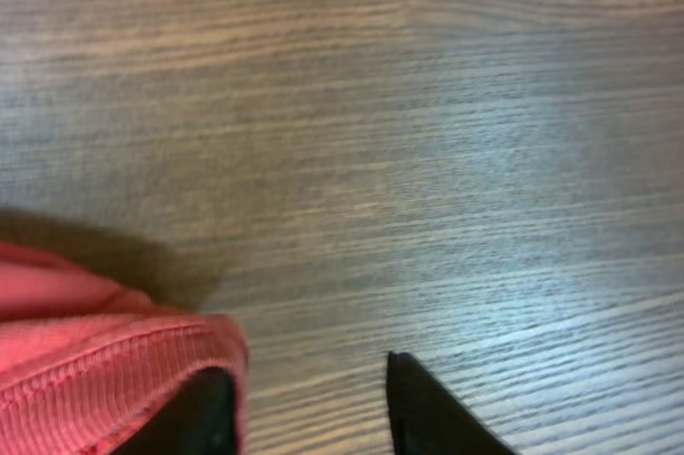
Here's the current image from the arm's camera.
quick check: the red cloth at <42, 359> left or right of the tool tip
left
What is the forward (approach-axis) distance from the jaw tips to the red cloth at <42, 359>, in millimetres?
21 mm
